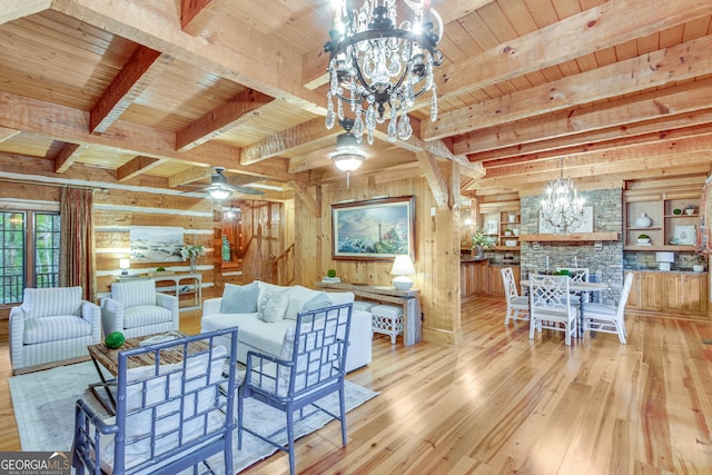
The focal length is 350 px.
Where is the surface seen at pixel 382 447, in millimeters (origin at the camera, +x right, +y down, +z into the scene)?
(179, 1443, 2381)

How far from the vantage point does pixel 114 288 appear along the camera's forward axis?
4.76m

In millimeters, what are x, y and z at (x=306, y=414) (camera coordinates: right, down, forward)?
(-400, 1430, 2805)

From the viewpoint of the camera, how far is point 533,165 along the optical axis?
6.18 meters

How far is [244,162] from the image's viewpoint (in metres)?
4.67

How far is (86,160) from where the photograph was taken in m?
5.43

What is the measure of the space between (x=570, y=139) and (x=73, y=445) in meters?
5.14

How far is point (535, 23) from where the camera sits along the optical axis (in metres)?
2.09

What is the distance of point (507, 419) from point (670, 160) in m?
5.42

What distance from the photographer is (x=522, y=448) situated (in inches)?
93.1

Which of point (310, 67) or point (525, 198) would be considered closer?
point (310, 67)

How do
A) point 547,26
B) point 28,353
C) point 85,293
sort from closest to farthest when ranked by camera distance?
1. point 547,26
2. point 28,353
3. point 85,293

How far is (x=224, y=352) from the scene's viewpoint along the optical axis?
5.37 ft

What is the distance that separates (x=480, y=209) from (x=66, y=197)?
351 inches

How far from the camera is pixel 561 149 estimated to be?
5.04 meters

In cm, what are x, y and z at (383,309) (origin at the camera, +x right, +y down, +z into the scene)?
(39, 103, 494)

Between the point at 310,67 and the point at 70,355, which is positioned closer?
the point at 310,67

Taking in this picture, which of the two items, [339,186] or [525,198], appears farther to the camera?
[525,198]

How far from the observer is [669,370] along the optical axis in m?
3.71

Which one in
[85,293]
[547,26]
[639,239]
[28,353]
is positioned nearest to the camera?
[547,26]

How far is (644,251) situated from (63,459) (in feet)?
29.7

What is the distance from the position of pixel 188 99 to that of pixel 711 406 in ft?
17.0

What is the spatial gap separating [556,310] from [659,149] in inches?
107
